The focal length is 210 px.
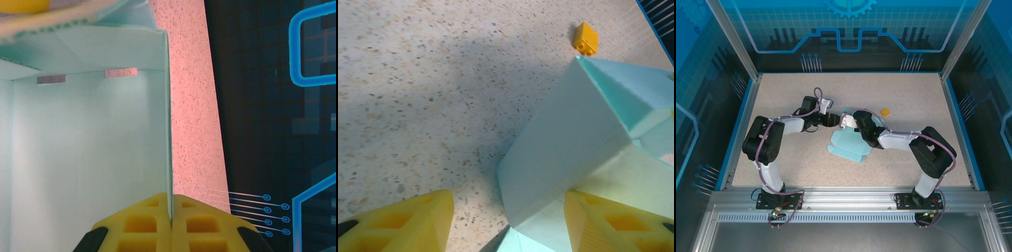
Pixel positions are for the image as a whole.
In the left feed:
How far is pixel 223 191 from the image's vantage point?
48.2 cm

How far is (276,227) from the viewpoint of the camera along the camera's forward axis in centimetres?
50.8

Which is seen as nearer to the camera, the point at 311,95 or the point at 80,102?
the point at 80,102

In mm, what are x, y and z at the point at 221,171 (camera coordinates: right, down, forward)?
(123, 102, 476)

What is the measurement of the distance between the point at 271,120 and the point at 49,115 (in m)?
0.424

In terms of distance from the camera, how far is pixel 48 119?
0.153m

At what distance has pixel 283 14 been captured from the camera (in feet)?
1.224

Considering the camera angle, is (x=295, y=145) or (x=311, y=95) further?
(x=295, y=145)

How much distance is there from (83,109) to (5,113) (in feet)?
0.167

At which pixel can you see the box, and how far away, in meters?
[89,157], 0.155 meters

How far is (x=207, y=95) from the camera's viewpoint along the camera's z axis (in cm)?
40.7

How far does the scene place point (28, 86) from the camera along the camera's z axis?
151 mm

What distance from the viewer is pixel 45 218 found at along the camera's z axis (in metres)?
0.149

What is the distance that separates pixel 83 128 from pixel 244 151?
16.51 inches

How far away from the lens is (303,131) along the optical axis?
41.6 cm

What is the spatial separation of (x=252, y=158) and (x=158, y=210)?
46.0 centimetres

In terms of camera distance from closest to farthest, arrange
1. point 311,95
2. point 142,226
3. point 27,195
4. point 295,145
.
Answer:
1. point 142,226
2. point 27,195
3. point 311,95
4. point 295,145

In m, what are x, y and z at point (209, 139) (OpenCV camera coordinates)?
(0.083, 0.022, 0.415)
